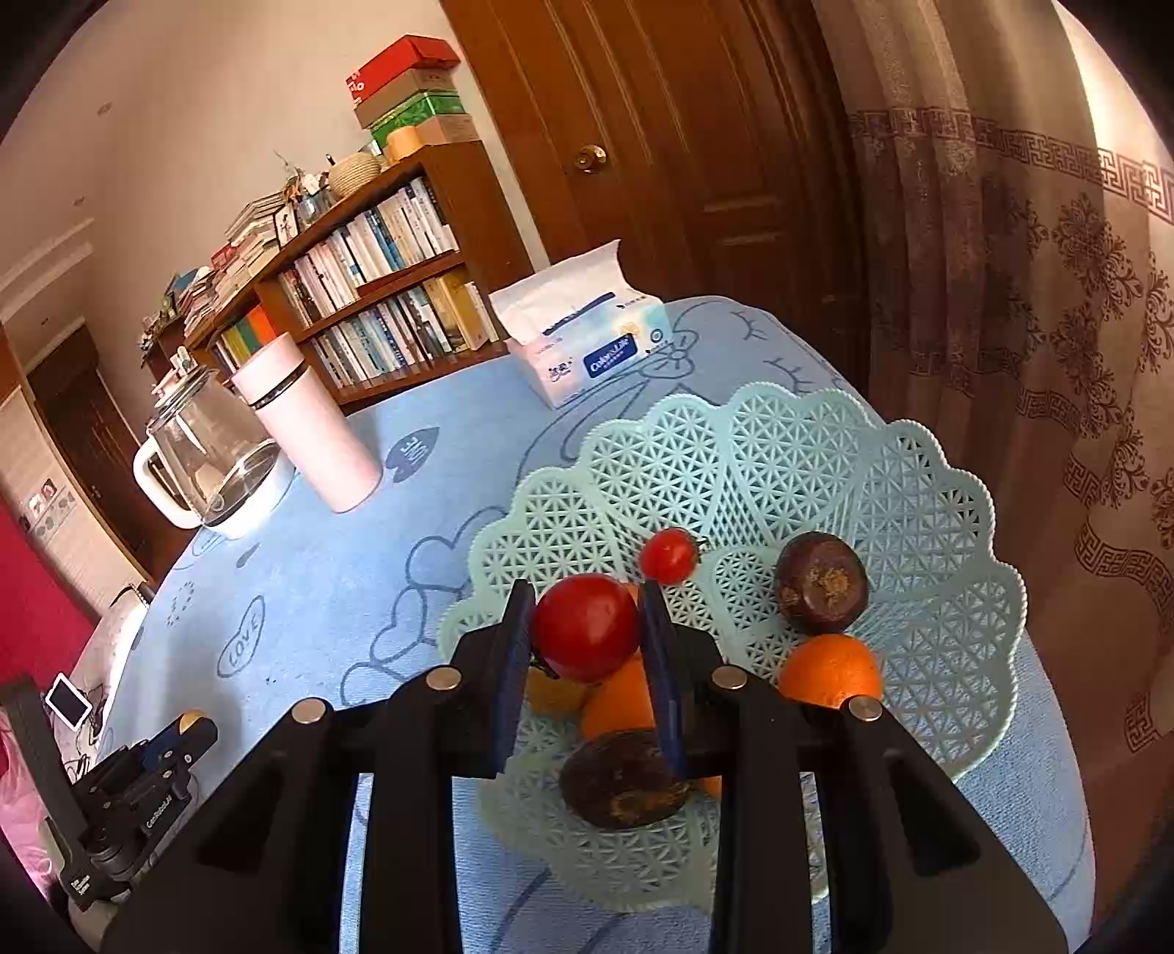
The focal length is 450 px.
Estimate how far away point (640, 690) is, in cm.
14.2
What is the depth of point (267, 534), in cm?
38.9
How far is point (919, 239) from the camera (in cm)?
46.7
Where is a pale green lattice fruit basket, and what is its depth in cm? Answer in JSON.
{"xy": [843, 456], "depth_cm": 18.1}
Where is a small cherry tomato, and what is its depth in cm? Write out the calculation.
Position in the image: (668, 555)
Opposite edges: (644, 544), (694, 569)
Size in pixels = sqrt((694 - 644)**2 + (569 - 544)**2) = 56 px
Physical size ~ 2.5 cm
Distance = focal length * physical size / size in pixels = 450 * 2.5 / 56 = 20.1 cm
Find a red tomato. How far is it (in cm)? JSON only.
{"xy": [585, 627], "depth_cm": 10.3}
